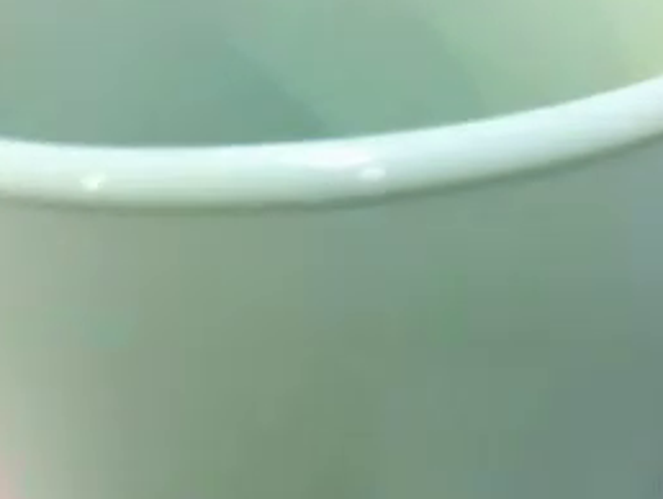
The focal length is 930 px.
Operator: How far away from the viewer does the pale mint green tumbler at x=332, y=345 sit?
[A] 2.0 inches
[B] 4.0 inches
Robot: A
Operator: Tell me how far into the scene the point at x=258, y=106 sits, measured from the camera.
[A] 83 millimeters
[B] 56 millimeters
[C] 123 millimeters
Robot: C
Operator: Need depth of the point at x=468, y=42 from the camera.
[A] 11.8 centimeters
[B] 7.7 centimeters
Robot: A
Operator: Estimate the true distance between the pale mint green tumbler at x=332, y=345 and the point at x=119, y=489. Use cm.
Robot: 2.1 centimeters
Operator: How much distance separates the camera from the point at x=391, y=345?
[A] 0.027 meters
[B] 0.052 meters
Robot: B
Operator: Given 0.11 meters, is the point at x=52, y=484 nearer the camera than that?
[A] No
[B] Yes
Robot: B
